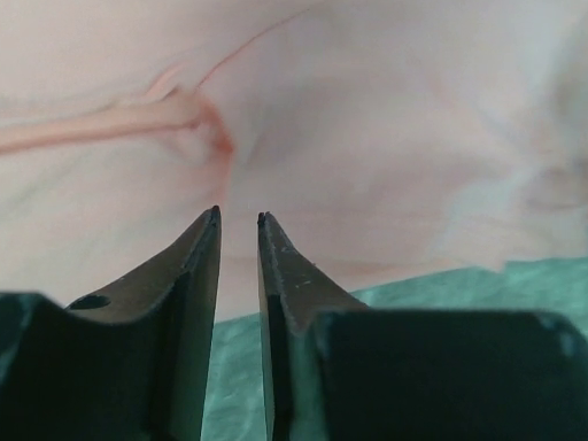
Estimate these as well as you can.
the pink cloth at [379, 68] lateral side relative to the gripper = right
jaw tips to the pink cloth forward along the gripper's pointing direction = 107 mm
